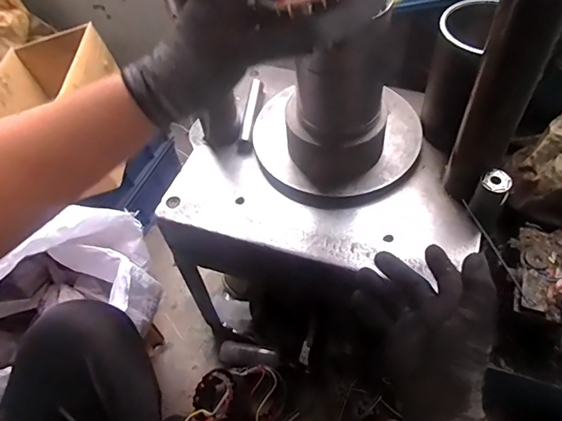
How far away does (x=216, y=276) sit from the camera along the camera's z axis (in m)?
1.13

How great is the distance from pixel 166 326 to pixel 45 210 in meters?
0.70

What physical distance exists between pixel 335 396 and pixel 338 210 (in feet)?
1.42

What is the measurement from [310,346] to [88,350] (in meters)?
0.52

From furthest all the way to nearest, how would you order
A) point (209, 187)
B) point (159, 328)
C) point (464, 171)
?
point (159, 328) > point (209, 187) > point (464, 171)

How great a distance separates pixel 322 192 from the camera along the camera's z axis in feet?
2.15

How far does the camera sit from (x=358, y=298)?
0.47 meters

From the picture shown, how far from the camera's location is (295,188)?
2.244ft

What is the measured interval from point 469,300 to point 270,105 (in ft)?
1.65

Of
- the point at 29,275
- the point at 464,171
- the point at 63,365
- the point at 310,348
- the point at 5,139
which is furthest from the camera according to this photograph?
the point at 310,348

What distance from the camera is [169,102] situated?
1.235ft

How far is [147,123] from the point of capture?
0.39 metres

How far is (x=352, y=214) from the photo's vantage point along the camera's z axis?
0.66 metres

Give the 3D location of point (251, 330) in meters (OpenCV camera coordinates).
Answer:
(-0.061, 0.253, 0.981)

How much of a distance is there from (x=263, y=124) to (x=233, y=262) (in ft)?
0.86

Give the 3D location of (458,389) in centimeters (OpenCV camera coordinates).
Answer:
(13.7, 13.8, 35.2)

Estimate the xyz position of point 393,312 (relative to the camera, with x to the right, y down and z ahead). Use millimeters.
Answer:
(111, 101, 453)

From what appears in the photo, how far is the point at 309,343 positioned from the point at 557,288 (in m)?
0.47

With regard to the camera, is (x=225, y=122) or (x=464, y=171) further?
(x=225, y=122)

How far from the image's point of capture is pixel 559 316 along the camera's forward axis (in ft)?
2.09

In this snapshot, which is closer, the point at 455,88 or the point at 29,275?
the point at 455,88

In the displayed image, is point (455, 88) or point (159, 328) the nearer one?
point (455, 88)

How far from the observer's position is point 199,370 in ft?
3.24
